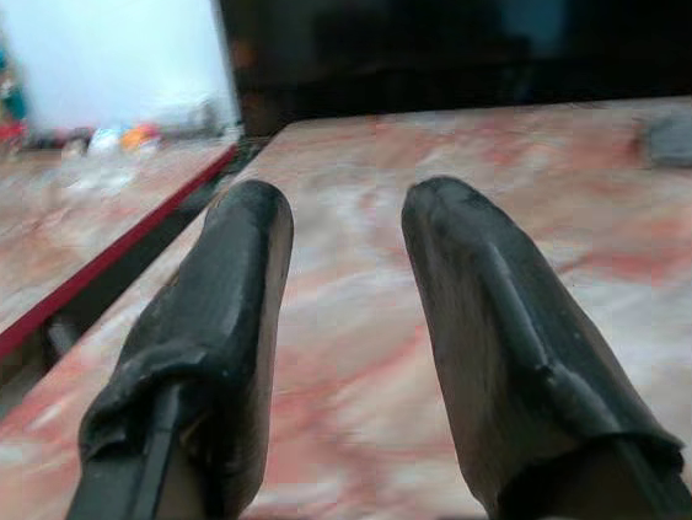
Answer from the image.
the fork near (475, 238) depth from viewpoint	not in the image
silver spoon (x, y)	not found
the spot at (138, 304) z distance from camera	0.408 m
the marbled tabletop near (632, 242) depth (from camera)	0.398 m
